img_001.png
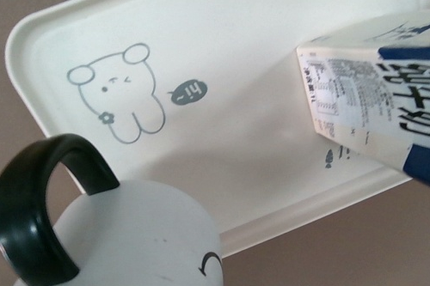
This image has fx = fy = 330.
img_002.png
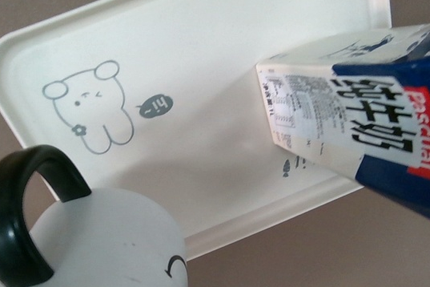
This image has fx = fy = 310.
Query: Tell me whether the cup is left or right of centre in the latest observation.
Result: Left.
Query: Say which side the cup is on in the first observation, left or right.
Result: Left.
